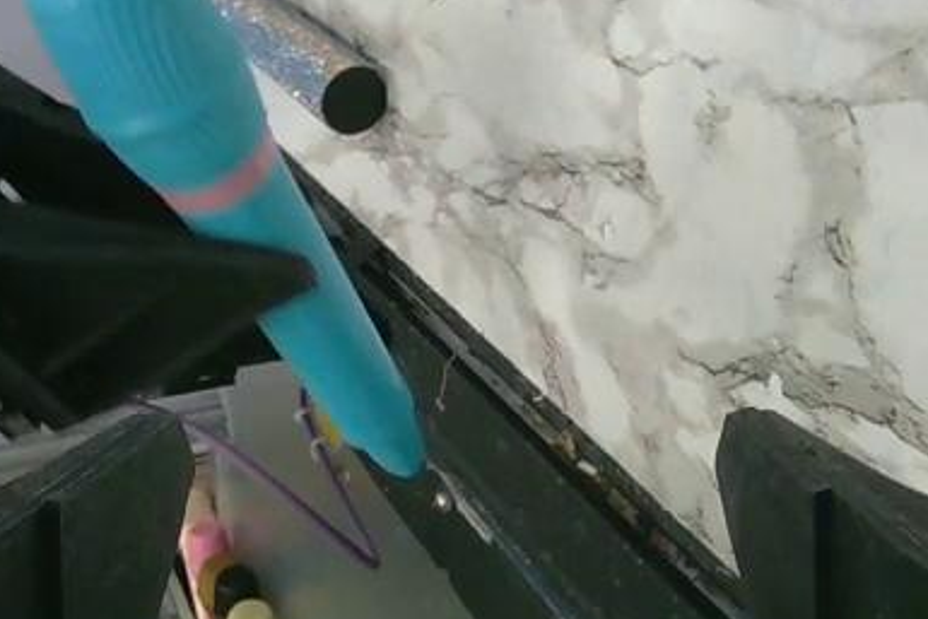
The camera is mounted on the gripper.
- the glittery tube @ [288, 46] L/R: left
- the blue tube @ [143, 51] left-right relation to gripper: left
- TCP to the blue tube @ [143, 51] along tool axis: 10.3 centimetres
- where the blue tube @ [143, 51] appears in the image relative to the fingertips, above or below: above
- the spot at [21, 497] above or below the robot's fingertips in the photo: below
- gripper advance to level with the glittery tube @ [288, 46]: 37.5 centimetres
